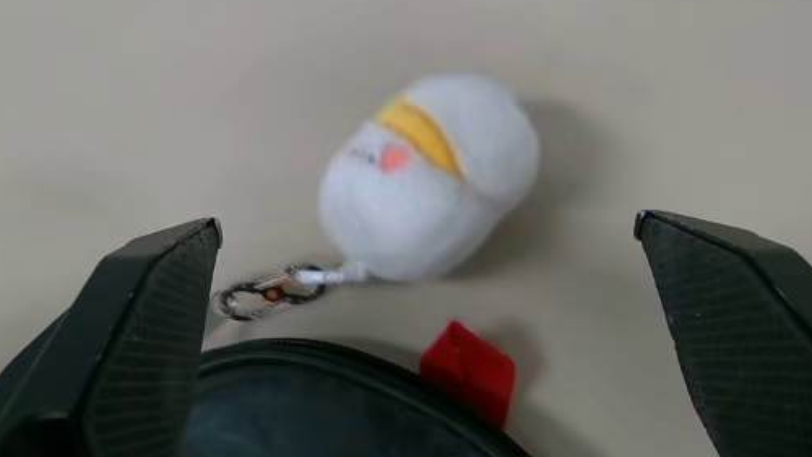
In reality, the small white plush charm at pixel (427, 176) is 4.5cm wide.
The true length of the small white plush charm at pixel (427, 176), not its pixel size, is 6.4cm.
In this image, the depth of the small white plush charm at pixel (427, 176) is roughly 16.4cm.
